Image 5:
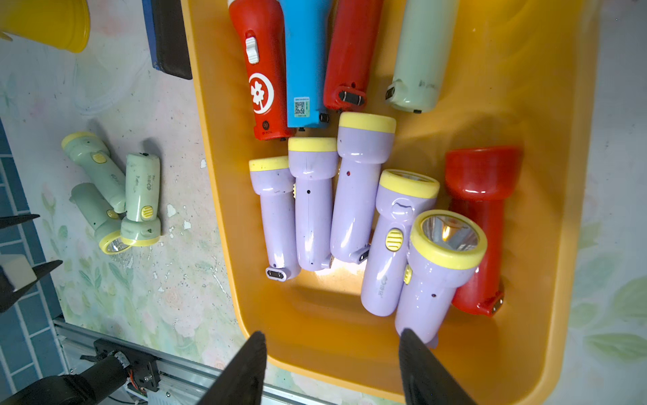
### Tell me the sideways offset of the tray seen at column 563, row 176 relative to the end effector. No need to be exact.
Roughly 13 cm to the right for the tray seen at column 563, row 176.

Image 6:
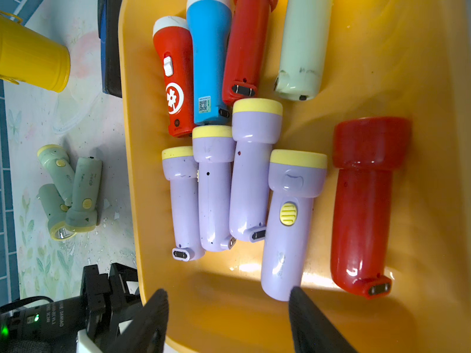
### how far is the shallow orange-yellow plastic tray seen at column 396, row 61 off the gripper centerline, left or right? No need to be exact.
My estimate is 13 cm to the right.

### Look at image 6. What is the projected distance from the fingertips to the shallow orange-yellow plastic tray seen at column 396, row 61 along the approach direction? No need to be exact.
11 cm ahead.

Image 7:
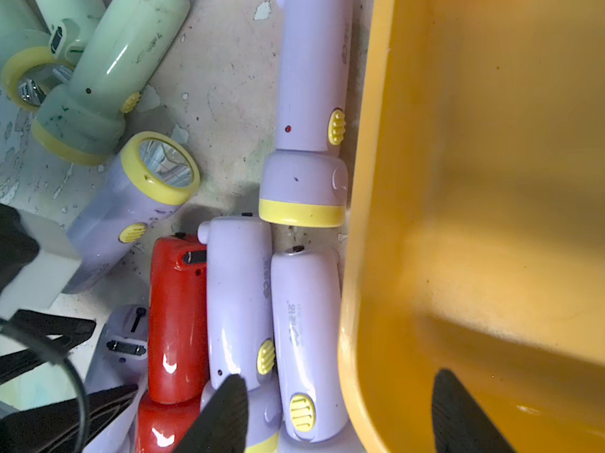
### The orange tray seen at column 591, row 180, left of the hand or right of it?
Right, as far as I can tell.

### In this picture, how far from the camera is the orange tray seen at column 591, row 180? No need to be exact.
Maybe 17 cm.

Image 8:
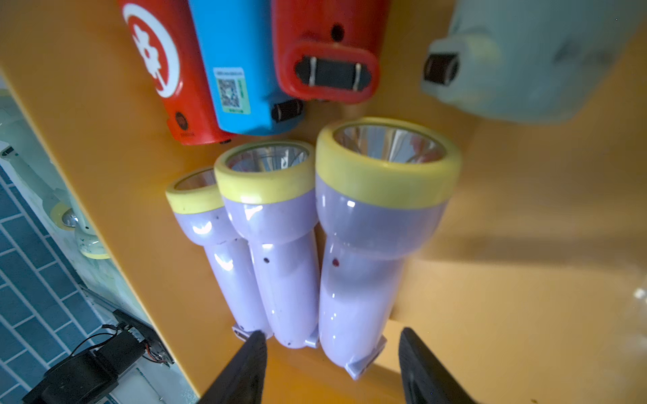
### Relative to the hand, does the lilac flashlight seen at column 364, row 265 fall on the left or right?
For the lilac flashlight seen at column 364, row 265, it's right.

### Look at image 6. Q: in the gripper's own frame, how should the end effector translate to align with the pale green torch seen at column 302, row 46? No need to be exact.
Jog 6 cm to the right and 11 cm up.

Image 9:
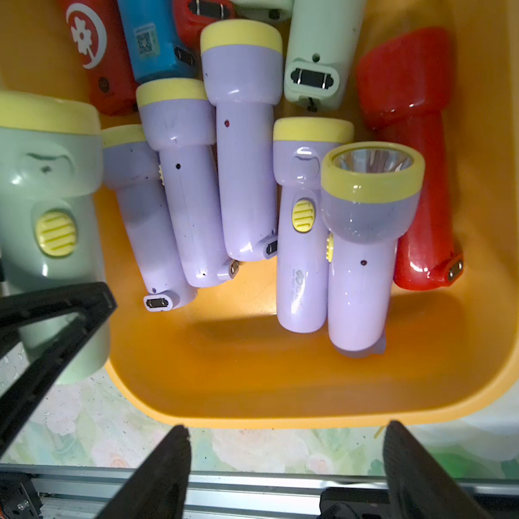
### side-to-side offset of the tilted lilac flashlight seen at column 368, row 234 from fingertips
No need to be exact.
4 cm to the right, roughly.

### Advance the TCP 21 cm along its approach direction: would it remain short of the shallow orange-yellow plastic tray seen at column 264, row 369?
no

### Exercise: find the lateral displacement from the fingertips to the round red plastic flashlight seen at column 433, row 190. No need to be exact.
Approximately 8 cm to the right.

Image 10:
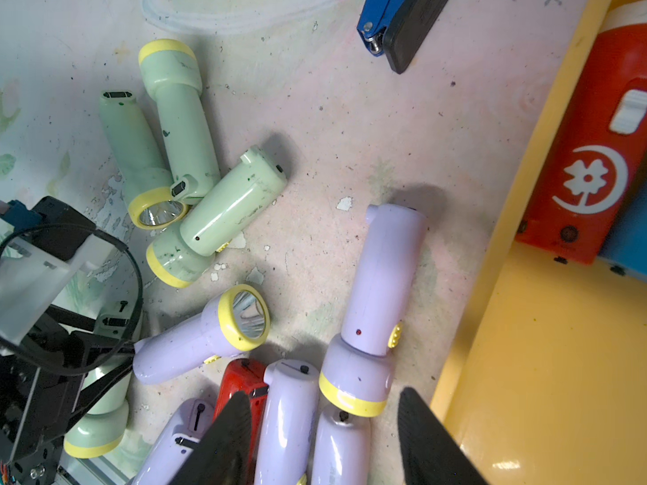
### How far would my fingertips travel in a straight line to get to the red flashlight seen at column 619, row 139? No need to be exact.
Roughly 18 cm.

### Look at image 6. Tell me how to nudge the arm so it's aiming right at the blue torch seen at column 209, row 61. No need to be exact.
The move is 2 cm to the left and 10 cm up.

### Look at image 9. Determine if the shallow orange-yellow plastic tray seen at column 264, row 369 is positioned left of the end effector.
yes

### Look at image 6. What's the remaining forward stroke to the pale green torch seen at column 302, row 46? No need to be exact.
The pale green torch seen at column 302, row 46: 12 cm.

